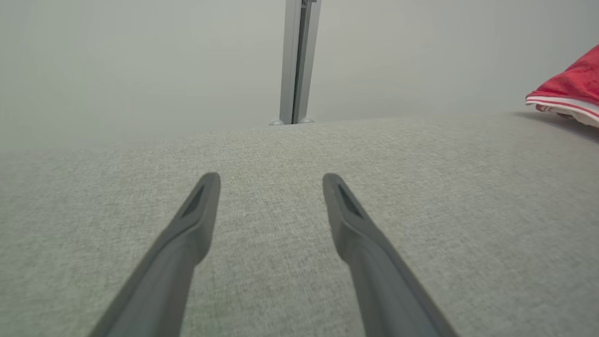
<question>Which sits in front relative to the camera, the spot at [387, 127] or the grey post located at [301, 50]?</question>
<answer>It's the spot at [387, 127].</answer>
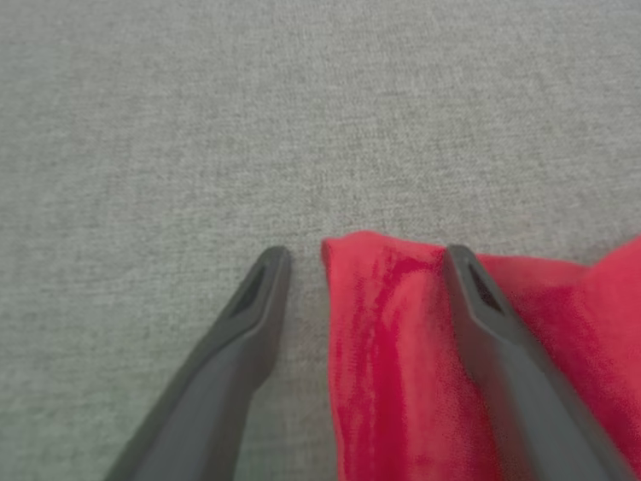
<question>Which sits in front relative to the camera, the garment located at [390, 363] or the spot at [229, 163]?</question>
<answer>It's the garment located at [390, 363].</answer>
